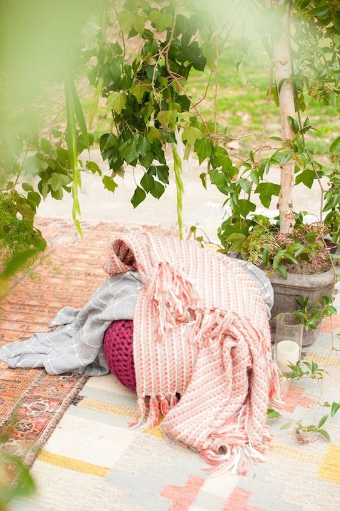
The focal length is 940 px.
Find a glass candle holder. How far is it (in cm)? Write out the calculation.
Pixel: (288, 340)
Opposite edges: (286, 372), (290, 312)
Size in pixels = √((290 − 286)² + (372 − 312)²) = 60 px
Real size ≈ 19.3 cm
Depth = focal length × real size / size in pixels = 940 × 19.3 / 60 = 302.4 cm
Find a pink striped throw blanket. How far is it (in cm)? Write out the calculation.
Pixel: (200, 348)
Opposite edges: (160, 237), (244, 473)
Size in pixels = √((244 − 160)² + (473 − 237)²) = 251 px
Real size ≈ 74.8 cm
Depth = focal length × real size / size in pixels = 940 × 74.8 / 251 = 280.1 cm
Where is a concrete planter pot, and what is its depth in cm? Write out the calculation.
Pixel: (302, 291)
Opposite edges: (271, 328), (331, 268)
Size in pixels = √((331 − 271)² + (328 − 268)²) = 85 px
Real size ≈ 28.2 cm
Depth = focal length × real size / size in pixels = 940 × 28.2 / 85 = 311.9 cm
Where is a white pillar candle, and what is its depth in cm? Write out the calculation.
Pixel: (287, 354)
Opposite edges: (284, 372), (289, 340)
Size in pixels = √((289 − 284)² + (372 − 340)²) = 32 px
Real size ≈ 10.1 cm
Depth = focal length × real size / size in pixels = 940 × 10.1 / 32 = 296.7 cm
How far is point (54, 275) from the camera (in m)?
3.748
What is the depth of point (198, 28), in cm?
306.9
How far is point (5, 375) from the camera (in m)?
3.059
